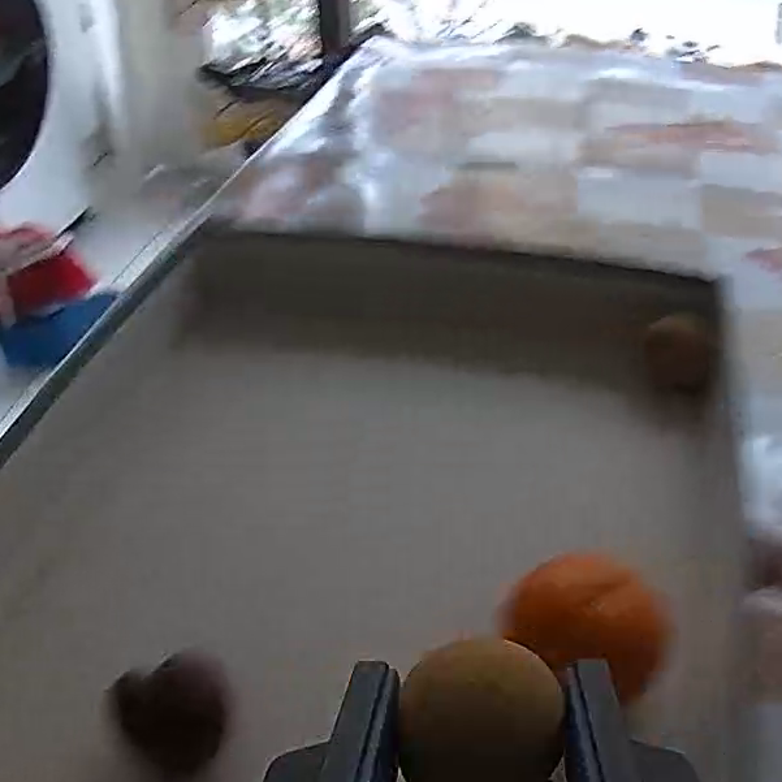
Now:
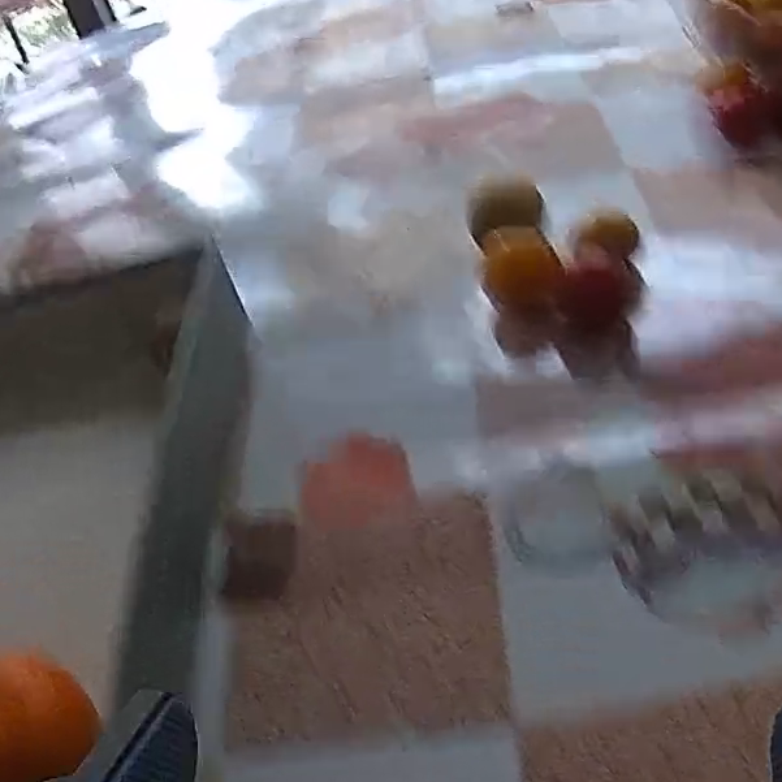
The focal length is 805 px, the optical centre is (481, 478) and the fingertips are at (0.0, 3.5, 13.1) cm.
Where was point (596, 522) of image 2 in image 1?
out of view
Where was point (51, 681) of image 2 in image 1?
[658, 594]
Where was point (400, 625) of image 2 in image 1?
out of view
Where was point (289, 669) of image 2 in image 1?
out of view
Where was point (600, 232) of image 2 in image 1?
out of view
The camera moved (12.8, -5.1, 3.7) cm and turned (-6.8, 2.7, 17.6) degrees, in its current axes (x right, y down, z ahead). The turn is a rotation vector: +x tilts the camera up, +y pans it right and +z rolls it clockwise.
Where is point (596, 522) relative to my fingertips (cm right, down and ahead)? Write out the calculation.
In image 1: out of view, so can't triangulate
Depth by eye ≈ 19.1 cm
Right of the camera = (x − centre x) × depth / focal length = (596 − 481) × 19.1 / 805 = 2.7 cm
Down from the camera = (y − centre y) × depth / focal length = (522 − 478) × 19.1 / 805 = 1.0 cm
Offset = (right, down, depth) − fingertips = (2.7, 1.0, 19.1) − (0.0, 3.5, 13.1) = (2.7, -2.5, 6.0) cm
Between the fingers? no
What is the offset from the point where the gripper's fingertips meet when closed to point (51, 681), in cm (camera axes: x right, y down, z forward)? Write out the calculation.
In image 1: (658, 594)
Lens distortion: too large to triangulate
Depth by eye ≈ 15.2 cm
Right of the camera ≈ -9.3 cm
Down from the camera ≈ 4.4 cm
Offset = (right, down, depth) − fingertips = (-9.3, 4.4, 15.2) − (0.0, 3.5, 13.1) = (-9.3, 0.9, 2.1) cm
Between the fingers? no
